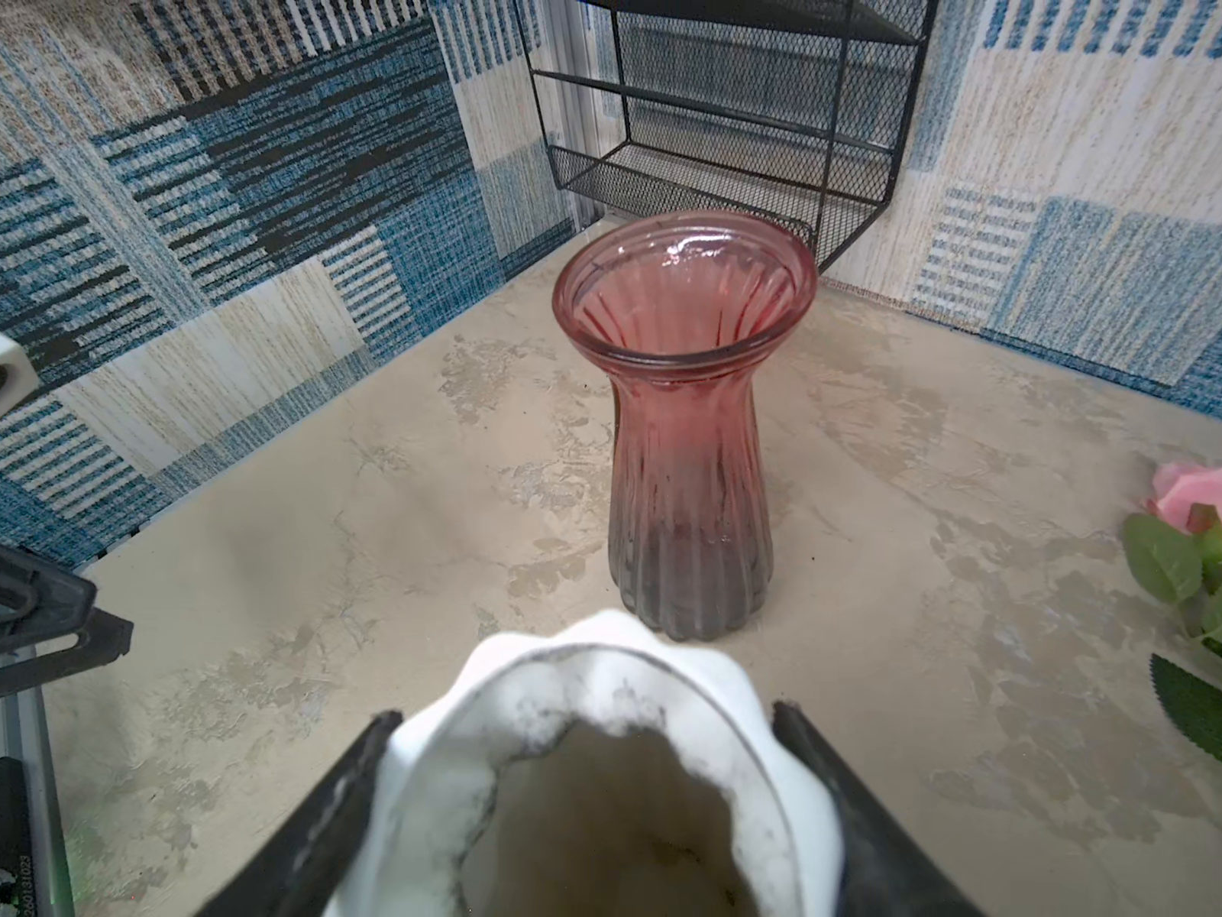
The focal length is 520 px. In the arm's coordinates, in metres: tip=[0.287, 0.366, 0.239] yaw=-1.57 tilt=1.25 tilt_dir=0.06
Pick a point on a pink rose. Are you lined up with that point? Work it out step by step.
Pink rose: at (1188, 479)
Where the gripper would land, going straight down: (581, 747)
Error right in the picture ≈ 0.332 m
Error up in the picture ≈ 0.168 m
Picture right, in the arm's axes = (cos(yaw), sin(yaw)) = (cos(-1.57), sin(-1.57)) = (0.001, -1.000)
Picture up, in the arm's axes = (-sin(yaw), cos(yaw)) = (1.000, 0.001)
Move = error right · picture right + error up · picture up = 0.332 · (0.001, -1.000) + 0.168 · (1.000, 0.001) = (0.168, -0.332) m
Target = tip + move = (0.287, 0.366) + (0.168, -0.332) = (0.455, 0.034) m
Length of the move = √(0.168² + (-0.332)²) = 0.372 m
Lined up (within 0.02 m)? 0.372 ≥ 0.02, so no
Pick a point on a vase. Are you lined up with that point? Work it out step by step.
Vase: at (683, 294)
Where the gripper would land, going straight down: (581, 747)
Error right in the picture ≈ 0.042 m
Error up in the picture ≈ 0.173 m
Picture right, in the arm's axes = (cos(yaw), sin(yaw)) = (cos(-1.57), sin(-1.57)) = (0.001, -1.000)
Picture up, in the arm's axes = (-sin(yaw), cos(yaw)) = (1.000, 0.001)
Move = error right · picture right + error up · picture up = 0.042 · (0.001, -1.000) + 0.173 · (1.000, 0.001) = (0.173, -0.042) m
Target = tip + move = (0.287, 0.366) + (0.173, -0.042) = (0.460, 0.324) m
Length of the move = √(0.173² + (-0.042)²) = 0.178 m
Lined up (within 0.02 m)? 0.178 ≥ 0.02, so no
